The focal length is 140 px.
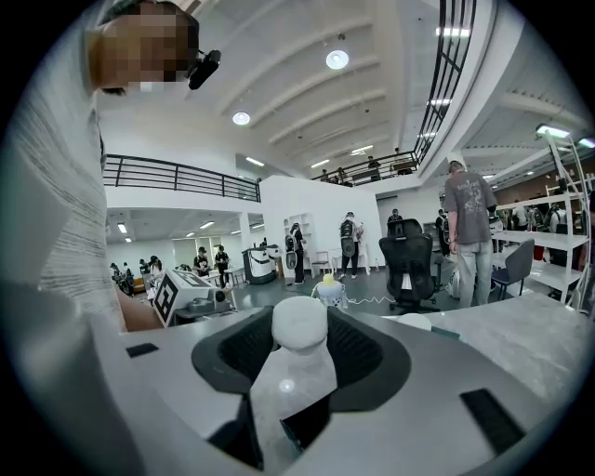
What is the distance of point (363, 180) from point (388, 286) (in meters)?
4.355

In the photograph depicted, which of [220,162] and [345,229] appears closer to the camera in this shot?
[345,229]

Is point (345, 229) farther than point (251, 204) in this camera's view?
No

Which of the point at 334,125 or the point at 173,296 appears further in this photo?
the point at 334,125

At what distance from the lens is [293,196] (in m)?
4.274

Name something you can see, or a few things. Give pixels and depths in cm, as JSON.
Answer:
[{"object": "round white cap", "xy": [300, 322], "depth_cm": 8.8}]

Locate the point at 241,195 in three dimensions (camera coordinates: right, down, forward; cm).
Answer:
(-196.3, -144.7, 438.9)

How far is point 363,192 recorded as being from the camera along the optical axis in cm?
350.1

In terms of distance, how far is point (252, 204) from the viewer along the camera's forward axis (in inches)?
182.63

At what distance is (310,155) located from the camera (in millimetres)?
5921

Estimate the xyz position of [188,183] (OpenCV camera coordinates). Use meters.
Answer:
(-3.000, -1.487, 3.044)

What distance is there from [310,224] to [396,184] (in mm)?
3204

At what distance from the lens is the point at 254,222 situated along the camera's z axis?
5.309 metres

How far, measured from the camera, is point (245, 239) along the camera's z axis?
432.9cm

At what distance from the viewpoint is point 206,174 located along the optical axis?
11.403 feet

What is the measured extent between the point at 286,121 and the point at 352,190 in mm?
3645

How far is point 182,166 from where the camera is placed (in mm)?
2854

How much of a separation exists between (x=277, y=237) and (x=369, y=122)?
5595mm
